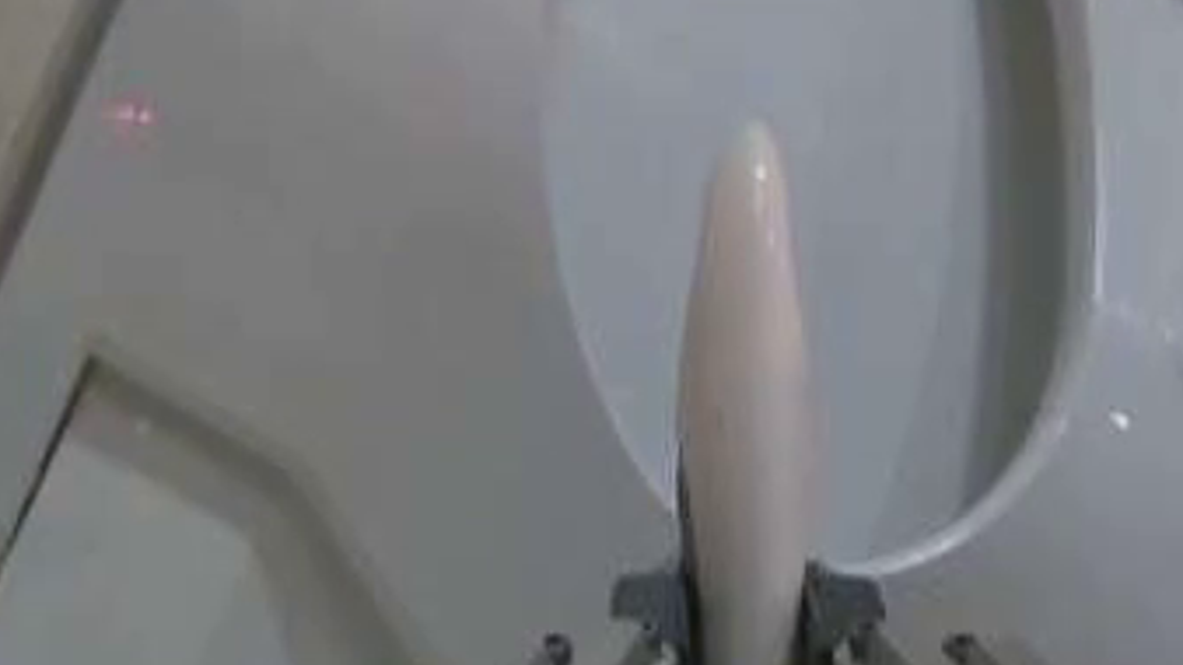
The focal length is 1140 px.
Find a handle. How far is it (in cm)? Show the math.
Position in the image: (750, 414)
Edges: (680, 434), (813, 434)
Size in the image = 813 - 680 = 133 px
Physical size ≈ 2.3 cm
Distance from the camera = focal length × physical size / size in the image = 1140 × 2.3 / 133 = 19.7 cm
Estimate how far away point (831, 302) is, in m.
0.425
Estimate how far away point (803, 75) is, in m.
0.436
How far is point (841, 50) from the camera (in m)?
0.446
